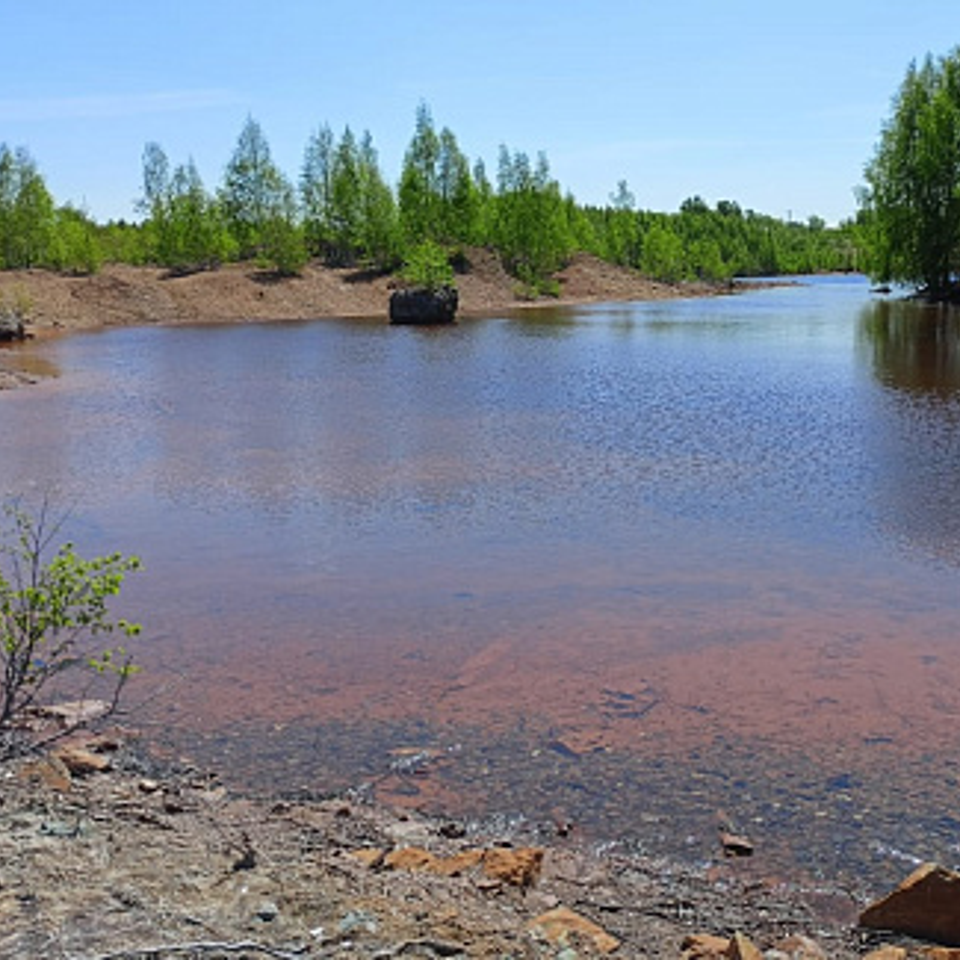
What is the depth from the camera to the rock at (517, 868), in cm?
559.0
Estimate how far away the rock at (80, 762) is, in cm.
703.9
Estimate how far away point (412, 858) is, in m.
5.645
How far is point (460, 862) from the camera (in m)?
5.678
